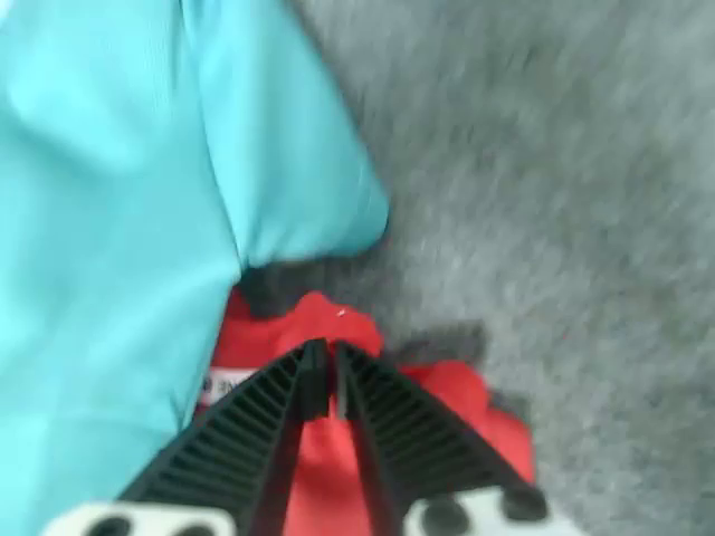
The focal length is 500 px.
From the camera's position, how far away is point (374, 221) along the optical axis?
0.174 m

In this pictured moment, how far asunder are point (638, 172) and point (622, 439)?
98mm

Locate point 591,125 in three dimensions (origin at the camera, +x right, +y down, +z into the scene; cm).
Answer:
(7.8, -4.8, 16.8)

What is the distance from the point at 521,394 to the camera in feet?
0.622

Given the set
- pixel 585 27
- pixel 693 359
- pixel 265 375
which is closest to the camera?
pixel 265 375

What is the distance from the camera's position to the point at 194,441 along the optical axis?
0.092 meters

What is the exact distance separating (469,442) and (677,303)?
5.02 inches

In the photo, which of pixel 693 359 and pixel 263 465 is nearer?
pixel 263 465

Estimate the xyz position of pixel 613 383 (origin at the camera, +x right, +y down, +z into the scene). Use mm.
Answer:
(94, 42, 186)

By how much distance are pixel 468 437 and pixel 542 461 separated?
121 millimetres

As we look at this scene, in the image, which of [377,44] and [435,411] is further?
[377,44]

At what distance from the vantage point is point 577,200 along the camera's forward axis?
0.173 meters

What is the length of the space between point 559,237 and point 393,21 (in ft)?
0.302

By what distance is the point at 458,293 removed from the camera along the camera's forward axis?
0.602ft

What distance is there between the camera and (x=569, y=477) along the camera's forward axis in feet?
0.639

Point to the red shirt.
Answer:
(469, 414)

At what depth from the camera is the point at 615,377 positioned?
0.607 ft

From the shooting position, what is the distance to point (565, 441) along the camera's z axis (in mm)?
192
